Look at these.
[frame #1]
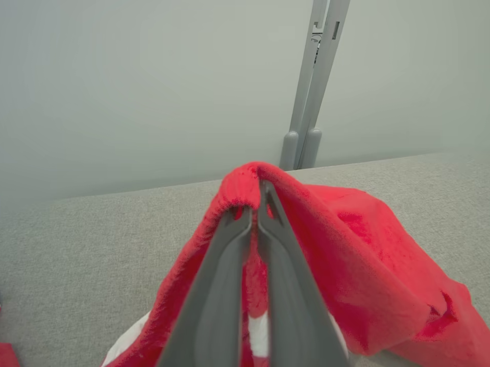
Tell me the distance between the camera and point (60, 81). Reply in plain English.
From the lens, point (60, 81) is about 45.7 cm away.
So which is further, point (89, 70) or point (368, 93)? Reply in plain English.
Depth comparison of point (89, 70) and point (368, 93): the farther is point (368, 93).
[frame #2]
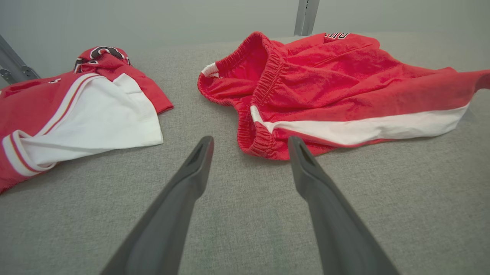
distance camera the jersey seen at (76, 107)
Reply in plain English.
The camera sees the jersey seen at (76, 107) at a depth of 20.7 cm.
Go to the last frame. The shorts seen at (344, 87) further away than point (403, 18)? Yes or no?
No.
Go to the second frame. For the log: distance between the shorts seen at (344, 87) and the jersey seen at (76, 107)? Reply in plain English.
The estimated distance from the jersey seen at (76, 107) to the shorts seen at (344, 87) is 31.4 cm.
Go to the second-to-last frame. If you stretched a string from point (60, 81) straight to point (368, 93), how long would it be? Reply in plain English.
The distance from point (60, 81) to point (368, 93) is 68.6 cm.
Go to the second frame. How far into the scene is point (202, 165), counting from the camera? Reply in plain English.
Relative to the camera, point (202, 165) sits at a depth of 8.5 cm.
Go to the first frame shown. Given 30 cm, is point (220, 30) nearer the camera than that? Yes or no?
No.
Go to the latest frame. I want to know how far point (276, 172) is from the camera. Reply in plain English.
The camera depth at point (276, 172) is 18.1 cm.
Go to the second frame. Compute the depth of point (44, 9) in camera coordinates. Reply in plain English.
The z-distance from the camera to point (44, 9) is 51.5 cm.
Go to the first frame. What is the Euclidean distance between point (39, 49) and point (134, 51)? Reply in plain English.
distance from point (39, 49) to point (134, 51) is roughly 15.9 cm
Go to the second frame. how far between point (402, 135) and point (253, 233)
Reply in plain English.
Measured point to point, point (402, 135) and point (253, 233) are 18.3 cm apart.
